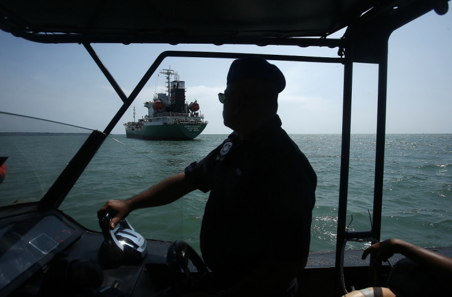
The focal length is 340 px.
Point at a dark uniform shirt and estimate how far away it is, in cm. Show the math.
Position in the image: (255, 201)
Opposite edges: (233, 284), (277, 115)
Apparent size = √((277 - 233)² + (284 - 115)²) = 175 px
Actual size ≈ 75.6 cm
Distance from the camera = focal length × actual size / apparent size = 340 × 75.6 / 175 = 146.9 cm
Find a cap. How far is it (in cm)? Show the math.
Position in the image: (256, 71)
Opposite edges: (230, 66), (285, 79)
Apparent size = √((285 - 230)² + (79 - 66)²) = 57 px
Actual size ≈ 26.8 cm
Distance from the camera = focal length × actual size / apparent size = 340 × 26.8 / 57 = 159.9 cm
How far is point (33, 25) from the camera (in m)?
2.051
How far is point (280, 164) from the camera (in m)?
1.409
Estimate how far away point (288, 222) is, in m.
1.338
